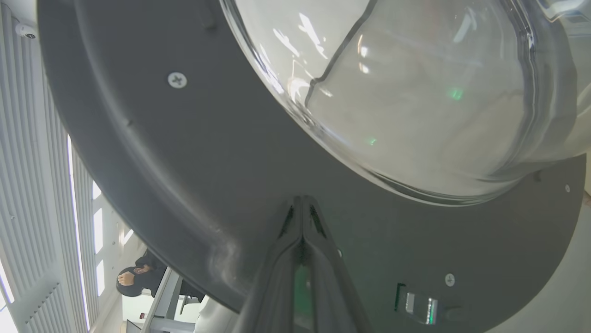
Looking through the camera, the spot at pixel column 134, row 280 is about 135.7 cm away.
